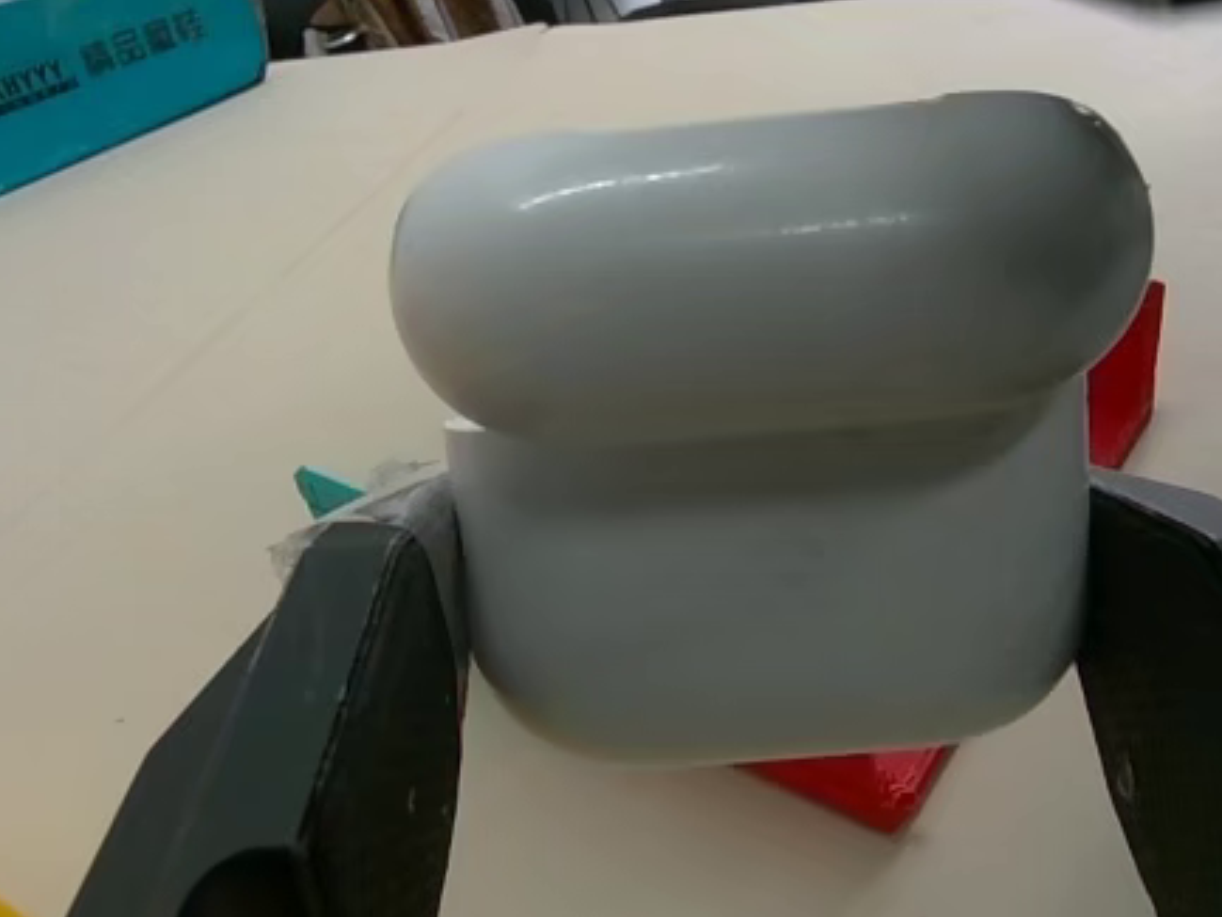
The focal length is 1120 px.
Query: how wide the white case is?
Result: 4.9 cm
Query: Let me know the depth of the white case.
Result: 7.7 cm
